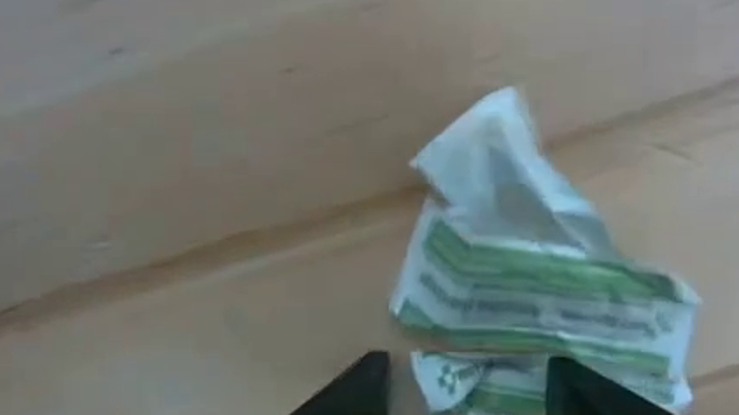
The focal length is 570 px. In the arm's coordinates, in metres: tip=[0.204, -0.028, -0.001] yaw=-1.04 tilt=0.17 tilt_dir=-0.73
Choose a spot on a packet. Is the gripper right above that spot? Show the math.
Packet: pixel (540, 312)
Where the gripper would land: (473, 379)
Offset right in the image ≈ 0.011 m
Offset up in the image ≈ 0.015 m
Image right, in the arm's axes = (cos(yaw), sin(yaw)) = (cos(-1.04), sin(-1.04)) = (0.506, -0.862)
Image up, in the arm's axes = (-sin(yaw), cos(yaw)) = (0.862, 0.506)
Move = offset right * image right + offset up * image up = 0.011 * (0.506, -0.862) + 0.015 * (0.862, 0.506) = (0.018, -0.002) m
New position = tip + move = (0.204, -0.028) + (0.018, -0.002) = (0.222, -0.030) m
Distance to move = sqrt(0.018^2 + (-0.002)^2) = 0.018 m
Lined up (within 0.02 m)? 0.018 < 0.02, so yes
